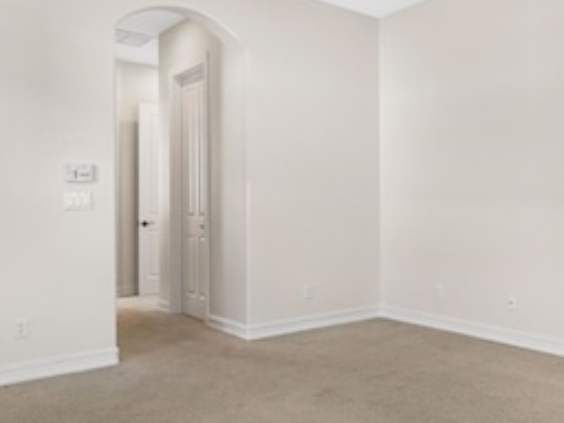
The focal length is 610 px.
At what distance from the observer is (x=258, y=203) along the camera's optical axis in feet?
17.8

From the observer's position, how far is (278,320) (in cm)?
548

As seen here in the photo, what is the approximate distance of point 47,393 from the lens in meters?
4.14

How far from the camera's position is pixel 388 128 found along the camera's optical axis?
595 cm

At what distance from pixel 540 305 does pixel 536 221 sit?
652 mm

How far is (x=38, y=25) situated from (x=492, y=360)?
3.86 metres

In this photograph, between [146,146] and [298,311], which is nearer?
[298,311]

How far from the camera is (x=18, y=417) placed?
3.72m

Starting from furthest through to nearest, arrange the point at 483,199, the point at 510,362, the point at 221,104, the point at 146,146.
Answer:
the point at 146,146 → the point at 221,104 → the point at 483,199 → the point at 510,362

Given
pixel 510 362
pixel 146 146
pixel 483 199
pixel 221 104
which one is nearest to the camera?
pixel 510 362

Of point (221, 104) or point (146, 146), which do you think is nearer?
point (221, 104)

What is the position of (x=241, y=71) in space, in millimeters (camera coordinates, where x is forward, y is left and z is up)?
(5423, 294, 1205)

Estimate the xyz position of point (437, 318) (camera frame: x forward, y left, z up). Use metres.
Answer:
(5.39, -1.43, -0.97)

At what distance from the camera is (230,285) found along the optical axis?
18.7 ft

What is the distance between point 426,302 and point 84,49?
343 cm

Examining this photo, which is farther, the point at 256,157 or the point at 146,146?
the point at 146,146

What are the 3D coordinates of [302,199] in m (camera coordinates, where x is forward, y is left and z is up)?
(5.64, -0.24, 0.11)

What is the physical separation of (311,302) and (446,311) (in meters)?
1.23

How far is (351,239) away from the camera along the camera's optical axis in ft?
19.4

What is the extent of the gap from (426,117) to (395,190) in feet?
2.65

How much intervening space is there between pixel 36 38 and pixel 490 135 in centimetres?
334

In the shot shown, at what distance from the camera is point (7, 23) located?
440 cm

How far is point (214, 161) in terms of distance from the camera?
6.01 metres
